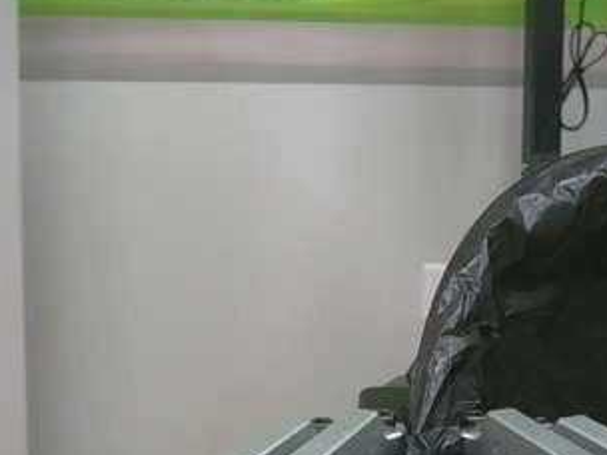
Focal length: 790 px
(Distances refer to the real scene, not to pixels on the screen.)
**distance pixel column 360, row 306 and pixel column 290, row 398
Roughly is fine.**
167 millimeters

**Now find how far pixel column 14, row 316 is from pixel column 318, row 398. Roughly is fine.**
464 millimeters

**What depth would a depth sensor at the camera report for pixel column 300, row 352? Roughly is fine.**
1141 millimeters

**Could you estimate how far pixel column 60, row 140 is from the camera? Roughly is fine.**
1106 millimeters

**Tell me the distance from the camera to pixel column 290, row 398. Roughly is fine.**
1147 millimeters

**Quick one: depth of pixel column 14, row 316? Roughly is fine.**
850 millimeters

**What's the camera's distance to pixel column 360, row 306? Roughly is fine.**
1138 millimeters

